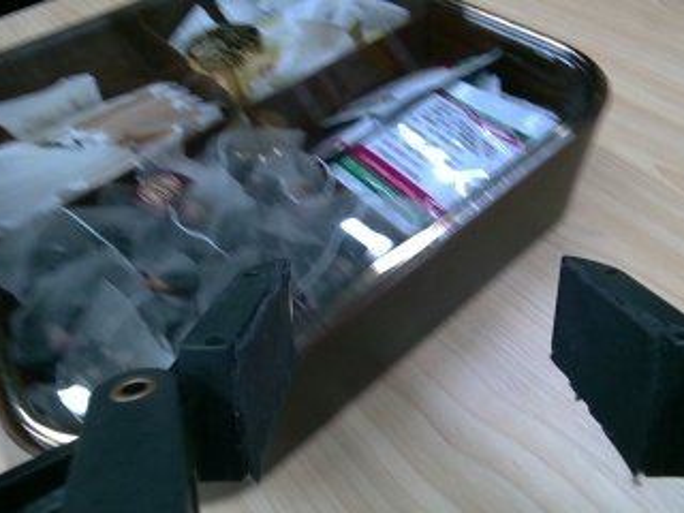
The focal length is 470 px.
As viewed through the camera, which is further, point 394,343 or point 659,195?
point 659,195

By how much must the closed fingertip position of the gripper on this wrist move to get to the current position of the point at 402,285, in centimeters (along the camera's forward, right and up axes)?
(3.9, 0.1, -0.3)

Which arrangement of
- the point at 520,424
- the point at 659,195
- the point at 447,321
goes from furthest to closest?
1. the point at 659,195
2. the point at 447,321
3. the point at 520,424

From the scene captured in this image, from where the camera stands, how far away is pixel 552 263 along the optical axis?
0.689ft

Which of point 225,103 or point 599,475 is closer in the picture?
point 599,475

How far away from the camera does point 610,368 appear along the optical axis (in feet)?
0.251

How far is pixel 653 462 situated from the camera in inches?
2.69

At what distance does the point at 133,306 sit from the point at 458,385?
0.401ft

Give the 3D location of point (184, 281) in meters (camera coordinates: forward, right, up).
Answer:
(0.163, -0.053, -0.008)

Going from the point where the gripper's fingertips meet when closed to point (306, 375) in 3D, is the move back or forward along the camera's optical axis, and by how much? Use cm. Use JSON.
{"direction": "forward", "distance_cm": 3.4}

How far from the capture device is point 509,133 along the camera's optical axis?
7.52 inches

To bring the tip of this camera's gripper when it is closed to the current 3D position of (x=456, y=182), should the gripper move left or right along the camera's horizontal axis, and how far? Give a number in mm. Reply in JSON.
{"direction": "right", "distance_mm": 27}

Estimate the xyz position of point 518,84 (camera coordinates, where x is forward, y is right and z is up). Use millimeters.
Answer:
(230, 90, 88)

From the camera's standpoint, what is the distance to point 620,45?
0.309m

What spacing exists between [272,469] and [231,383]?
0.123 m

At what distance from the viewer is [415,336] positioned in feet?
0.614

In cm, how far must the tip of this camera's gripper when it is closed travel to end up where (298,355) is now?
4.4

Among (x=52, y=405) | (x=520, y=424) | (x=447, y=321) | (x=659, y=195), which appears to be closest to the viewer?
(x=52, y=405)

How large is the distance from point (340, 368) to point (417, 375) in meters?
0.044

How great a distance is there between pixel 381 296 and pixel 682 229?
0.169 metres

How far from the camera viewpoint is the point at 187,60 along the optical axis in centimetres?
26.8

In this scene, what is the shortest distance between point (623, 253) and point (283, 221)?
15.8cm

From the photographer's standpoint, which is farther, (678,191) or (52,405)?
(678,191)

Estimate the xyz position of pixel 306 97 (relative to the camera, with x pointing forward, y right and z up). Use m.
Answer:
(0.240, -0.017, 0.081)

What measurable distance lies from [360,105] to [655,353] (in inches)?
7.80

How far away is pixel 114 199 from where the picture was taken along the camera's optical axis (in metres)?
0.198

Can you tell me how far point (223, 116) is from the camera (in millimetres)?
221
